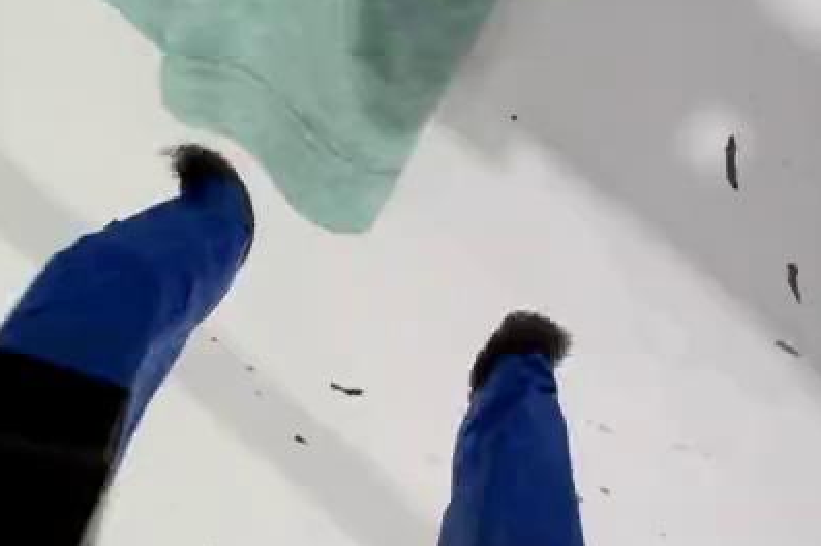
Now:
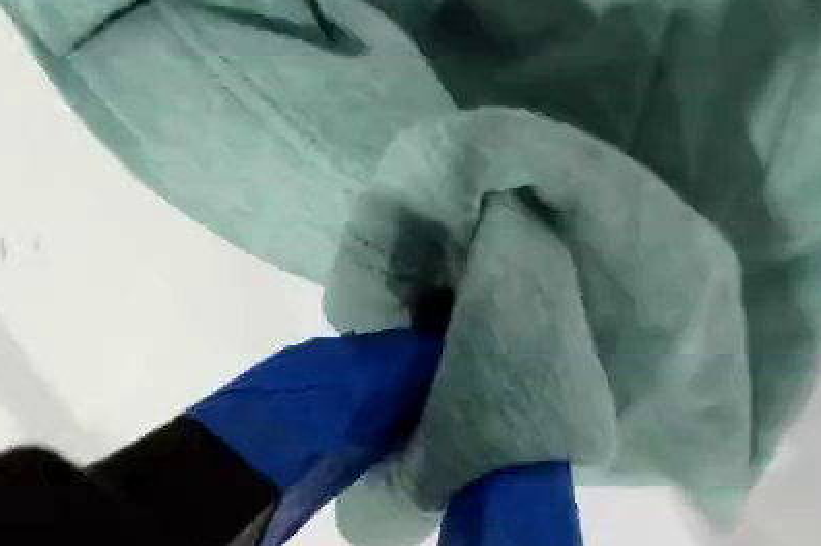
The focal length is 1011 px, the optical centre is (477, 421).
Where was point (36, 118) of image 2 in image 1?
out of view
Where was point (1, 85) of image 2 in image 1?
out of view
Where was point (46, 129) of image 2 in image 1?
out of view
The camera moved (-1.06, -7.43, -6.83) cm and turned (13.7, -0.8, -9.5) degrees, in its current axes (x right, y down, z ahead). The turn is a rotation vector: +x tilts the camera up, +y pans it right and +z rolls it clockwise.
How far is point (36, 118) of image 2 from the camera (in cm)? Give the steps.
Same point in image 1: out of view, so can't triangulate
Estimated depth ~ 35.0 cm
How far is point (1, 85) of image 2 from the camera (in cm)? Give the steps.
Same point in image 1: out of view, so can't triangulate
Estimated depth ~ 35.7 cm
